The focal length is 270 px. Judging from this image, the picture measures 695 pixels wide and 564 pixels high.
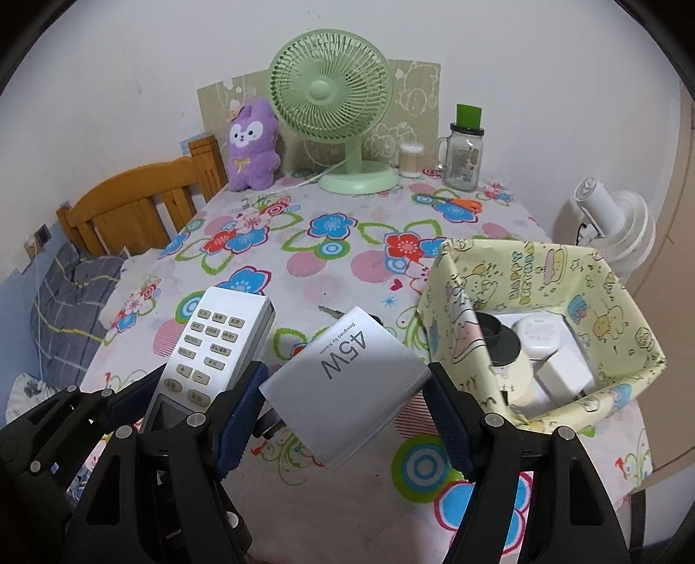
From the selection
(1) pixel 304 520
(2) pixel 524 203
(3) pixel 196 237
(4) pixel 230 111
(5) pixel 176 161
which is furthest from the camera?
(2) pixel 524 203

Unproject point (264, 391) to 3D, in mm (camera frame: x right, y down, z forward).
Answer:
(-32, 37, 98)

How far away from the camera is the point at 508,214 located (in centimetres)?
42.4

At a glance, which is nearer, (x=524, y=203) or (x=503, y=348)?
(x=503, y=348)

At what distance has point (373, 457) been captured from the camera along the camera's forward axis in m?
0.178

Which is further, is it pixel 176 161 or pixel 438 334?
pixel 176 161

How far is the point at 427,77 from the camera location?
0.435 m

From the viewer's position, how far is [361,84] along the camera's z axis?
12.22 inches

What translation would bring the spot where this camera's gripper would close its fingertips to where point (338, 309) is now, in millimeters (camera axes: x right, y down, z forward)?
(-9, -23, 157)

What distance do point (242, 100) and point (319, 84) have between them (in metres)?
0.319

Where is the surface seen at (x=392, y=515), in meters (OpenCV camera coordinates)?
(0.034, 0.157, 0.143)

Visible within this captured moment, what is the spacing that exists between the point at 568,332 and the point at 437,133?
53.5cm

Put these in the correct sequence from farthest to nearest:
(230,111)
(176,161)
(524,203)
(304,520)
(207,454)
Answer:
1. (524,203)
2. (176,161)
3. (230,111)
4. (304,520)
5. (207,454)

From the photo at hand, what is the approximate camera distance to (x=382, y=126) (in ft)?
1.767

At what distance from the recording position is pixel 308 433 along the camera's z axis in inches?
3.49

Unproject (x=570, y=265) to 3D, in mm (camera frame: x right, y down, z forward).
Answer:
(227, -32, 199)

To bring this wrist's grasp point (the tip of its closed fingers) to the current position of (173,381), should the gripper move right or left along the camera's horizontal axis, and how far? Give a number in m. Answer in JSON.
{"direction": "left", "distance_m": 0.090}

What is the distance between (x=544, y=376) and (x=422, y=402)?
0.390ft

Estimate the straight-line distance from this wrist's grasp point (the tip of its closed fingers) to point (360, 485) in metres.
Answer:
0.109

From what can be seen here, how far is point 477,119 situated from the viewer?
0.387 m

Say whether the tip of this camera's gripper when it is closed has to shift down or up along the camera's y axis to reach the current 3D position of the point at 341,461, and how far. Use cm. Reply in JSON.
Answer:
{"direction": "down", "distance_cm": 2.4}

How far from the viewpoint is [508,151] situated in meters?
0.527

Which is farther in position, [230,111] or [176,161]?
[176,161]

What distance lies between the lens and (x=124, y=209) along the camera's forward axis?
2.136 ft

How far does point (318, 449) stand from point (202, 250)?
0.410 meters

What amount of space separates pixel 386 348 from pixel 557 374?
18.6cm

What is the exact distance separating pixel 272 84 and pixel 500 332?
0.499 m
